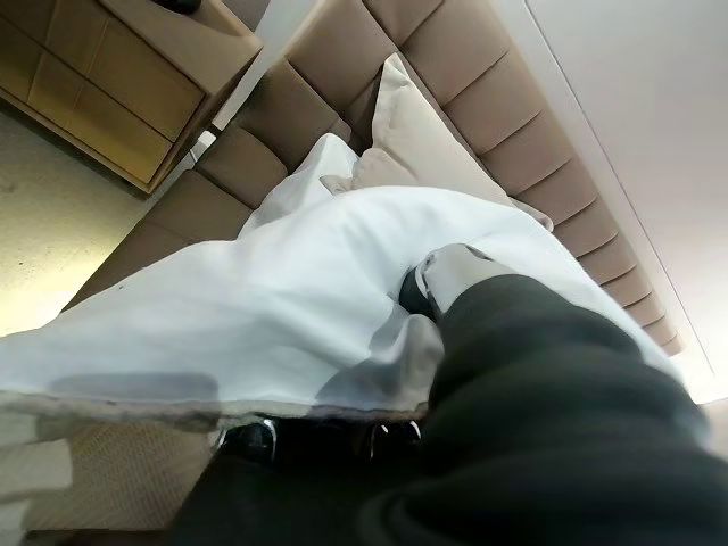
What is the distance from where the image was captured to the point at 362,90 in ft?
2.992

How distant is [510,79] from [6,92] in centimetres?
113.1

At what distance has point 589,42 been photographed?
980 mm

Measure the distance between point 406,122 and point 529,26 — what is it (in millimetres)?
473

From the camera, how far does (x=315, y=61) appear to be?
872 mm

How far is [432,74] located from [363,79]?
0.590ft

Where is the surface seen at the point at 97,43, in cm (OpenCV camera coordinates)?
(-48.6, -43.3, 62.8)

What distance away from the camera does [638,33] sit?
95.3 centimetres

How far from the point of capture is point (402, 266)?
10.8 cm

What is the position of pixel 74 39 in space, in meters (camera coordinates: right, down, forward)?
(-0.527, -0.441, 0.624)

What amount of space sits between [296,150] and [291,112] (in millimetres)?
95

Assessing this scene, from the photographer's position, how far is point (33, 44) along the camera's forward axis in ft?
2.066

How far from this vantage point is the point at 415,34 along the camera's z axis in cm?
84.9

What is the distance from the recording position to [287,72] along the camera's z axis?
0.883 metres

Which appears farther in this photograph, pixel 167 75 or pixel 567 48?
pixel 567 48

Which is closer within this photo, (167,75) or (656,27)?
(167,75)

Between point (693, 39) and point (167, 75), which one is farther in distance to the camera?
point (693, 39)

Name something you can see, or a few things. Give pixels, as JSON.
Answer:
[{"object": "duvet", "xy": [286, 297]}]
